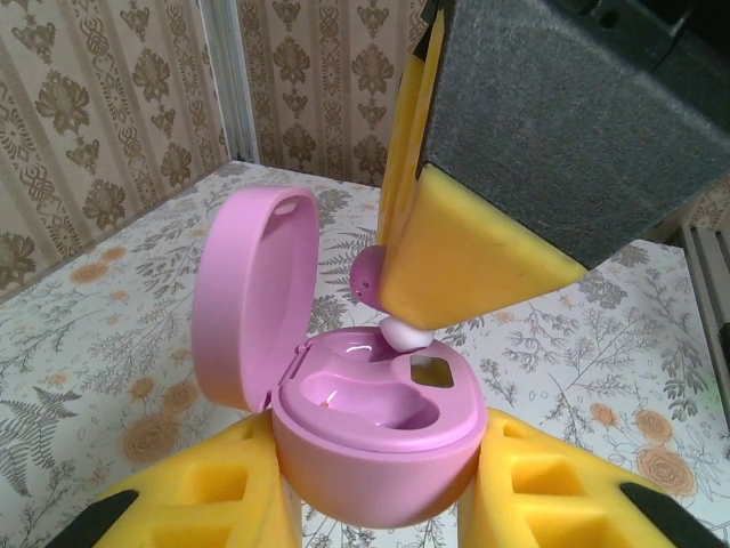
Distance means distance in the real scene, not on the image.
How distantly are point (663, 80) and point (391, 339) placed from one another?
0.230ft

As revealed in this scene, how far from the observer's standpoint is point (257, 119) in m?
0.802

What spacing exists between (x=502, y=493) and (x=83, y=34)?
67.7 cm

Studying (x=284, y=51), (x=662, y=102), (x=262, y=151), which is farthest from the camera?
(x=262, y=151)

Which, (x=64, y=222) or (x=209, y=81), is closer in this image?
(x=64, y=222)

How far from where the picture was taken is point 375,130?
0.719 meters

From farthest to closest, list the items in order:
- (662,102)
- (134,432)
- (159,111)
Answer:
1. (159,111)
2. (134,432)
3. (662,102)

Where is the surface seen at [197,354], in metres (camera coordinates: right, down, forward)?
(-0.026, 0.012, 0.066)

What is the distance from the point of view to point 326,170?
0.804 metres

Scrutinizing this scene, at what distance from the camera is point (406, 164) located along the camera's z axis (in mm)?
95

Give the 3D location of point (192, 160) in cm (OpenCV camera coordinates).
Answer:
(-29.8, -19.3, 74.7)

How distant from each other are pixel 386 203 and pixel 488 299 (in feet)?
0.153

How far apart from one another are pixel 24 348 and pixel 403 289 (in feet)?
1.590

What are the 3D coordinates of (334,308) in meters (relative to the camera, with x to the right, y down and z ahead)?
(-0.037, 0.036, 0.477)

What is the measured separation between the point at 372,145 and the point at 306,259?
2.168 ft

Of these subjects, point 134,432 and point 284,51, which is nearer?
point 134,432

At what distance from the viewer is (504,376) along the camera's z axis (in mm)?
405

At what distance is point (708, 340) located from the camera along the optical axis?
44.3 cm

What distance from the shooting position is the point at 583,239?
76mm

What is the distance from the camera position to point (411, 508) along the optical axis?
68 millimetres

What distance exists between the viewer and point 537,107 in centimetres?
7.0

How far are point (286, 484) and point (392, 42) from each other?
669 millimetres
